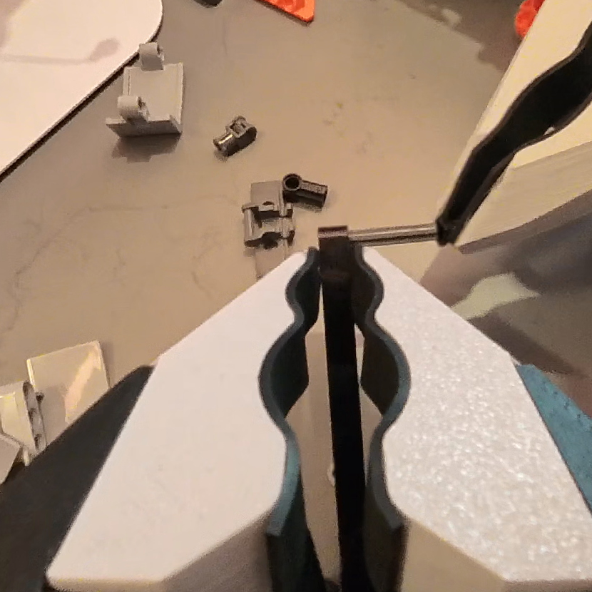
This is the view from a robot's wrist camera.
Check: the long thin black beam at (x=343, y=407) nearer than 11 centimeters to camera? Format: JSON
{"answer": false}
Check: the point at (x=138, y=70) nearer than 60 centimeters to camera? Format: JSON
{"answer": true}
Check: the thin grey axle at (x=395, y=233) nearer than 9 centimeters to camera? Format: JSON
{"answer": false}
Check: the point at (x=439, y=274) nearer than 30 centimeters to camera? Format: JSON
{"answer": true}
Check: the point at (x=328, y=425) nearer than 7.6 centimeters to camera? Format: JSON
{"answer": false}
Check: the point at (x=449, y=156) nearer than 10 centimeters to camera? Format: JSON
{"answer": false}
